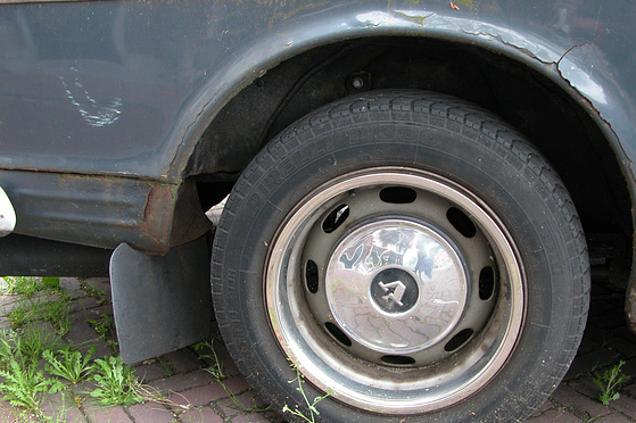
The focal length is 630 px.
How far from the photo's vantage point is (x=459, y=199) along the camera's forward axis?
5.77ft

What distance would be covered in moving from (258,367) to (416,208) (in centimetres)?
70

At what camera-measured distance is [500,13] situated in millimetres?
1583

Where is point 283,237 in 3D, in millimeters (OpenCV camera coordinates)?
(-101, 76, 1870)

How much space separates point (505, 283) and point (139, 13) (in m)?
1.29

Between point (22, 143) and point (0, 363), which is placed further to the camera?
point (0, 363)

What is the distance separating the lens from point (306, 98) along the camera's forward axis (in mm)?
2028

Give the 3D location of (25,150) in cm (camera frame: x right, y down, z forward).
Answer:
(-87, -18, 190)

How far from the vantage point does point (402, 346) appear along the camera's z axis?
6.38 feet

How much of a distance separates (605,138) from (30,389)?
6.80 ft

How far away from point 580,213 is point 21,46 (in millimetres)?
1883

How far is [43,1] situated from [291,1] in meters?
0.69

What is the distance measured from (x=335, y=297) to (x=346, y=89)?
0.67m

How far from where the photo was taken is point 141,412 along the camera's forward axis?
2177 mm

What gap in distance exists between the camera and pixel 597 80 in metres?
1.56

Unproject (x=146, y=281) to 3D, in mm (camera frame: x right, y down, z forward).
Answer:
(-551, 225, 2036)

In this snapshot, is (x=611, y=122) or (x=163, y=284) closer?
(x=611, y=122)

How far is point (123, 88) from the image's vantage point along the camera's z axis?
1.77 m

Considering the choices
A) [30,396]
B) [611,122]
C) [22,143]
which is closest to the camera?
[611,122]

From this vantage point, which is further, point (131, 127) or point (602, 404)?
point (602, 404)

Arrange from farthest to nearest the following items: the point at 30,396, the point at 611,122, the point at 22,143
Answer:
the point at 30,396 > the point at 22,143 > the point at 611,122

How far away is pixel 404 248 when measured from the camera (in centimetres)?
187

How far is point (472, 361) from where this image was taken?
75.1 inches
